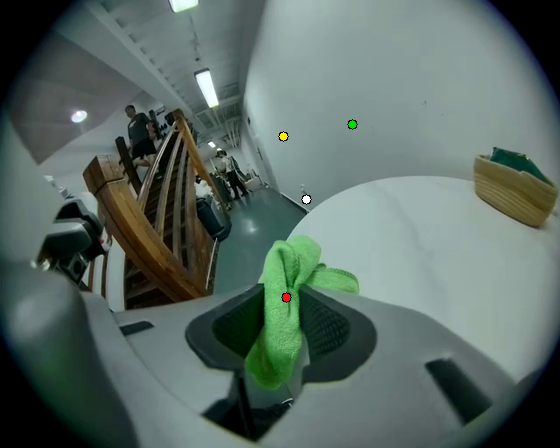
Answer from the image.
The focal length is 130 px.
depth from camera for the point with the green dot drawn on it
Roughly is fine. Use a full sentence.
The distance from the camera to the point with the green dot drawn on it is 0.53 m.
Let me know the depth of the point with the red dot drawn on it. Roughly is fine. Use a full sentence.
The point with the red dot drawn on it appears at a camera distance of 0.10 m.
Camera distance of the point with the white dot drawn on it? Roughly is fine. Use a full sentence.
The point with the white dot drawn on it lies at roughly 1.59 m from the camera.
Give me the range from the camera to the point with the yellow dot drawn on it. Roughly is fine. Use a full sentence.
The z-distance from the camera to the point with the yellow dot drawn on it is 1.38 m.
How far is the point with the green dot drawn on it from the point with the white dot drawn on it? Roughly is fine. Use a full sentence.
Straight-line distance, the point with the green dot drawn on it to the point with the white dot drawn on it: 1.08 m.
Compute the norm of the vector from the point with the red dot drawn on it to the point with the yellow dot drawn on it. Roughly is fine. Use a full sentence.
Measured point to point, the point with the red dot drawn on it and the point with the yellow dot drawn on it are 1.64 m apart.
